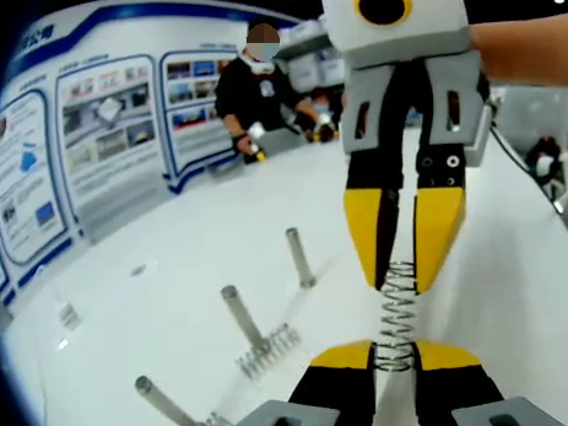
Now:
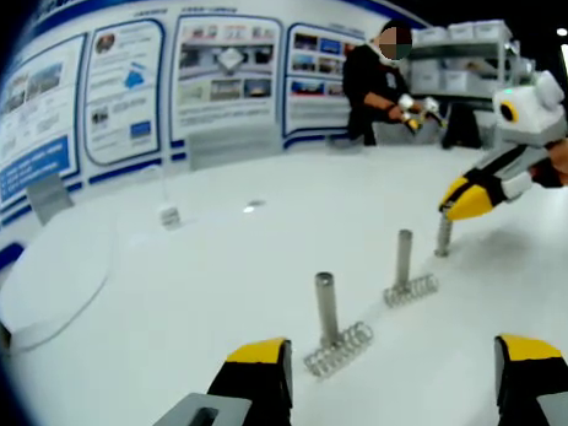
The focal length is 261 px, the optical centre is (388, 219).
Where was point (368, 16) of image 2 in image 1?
[238, 27]
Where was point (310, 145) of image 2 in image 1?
[199, 178]
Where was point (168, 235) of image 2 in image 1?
[73, 334]
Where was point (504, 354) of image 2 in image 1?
on the gripper
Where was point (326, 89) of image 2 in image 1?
[207, 113]
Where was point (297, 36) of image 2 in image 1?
[169, 66]
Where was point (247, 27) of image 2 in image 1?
[120, 71]
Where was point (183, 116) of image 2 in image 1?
[78, 185]
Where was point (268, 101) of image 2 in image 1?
[153, 143]
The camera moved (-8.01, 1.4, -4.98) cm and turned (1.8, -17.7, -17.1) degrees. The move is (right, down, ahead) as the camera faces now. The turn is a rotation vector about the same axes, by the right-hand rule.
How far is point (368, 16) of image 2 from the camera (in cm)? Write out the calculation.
In image 1: (238, 27)
Lens distortion: too large to triangulate
Estimated depth: about 225.1 cm
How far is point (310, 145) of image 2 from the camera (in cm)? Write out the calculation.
In image 1: (199, 178)
Lens distortion: too large to triangulate
Estimated depth: about 232.6 cm
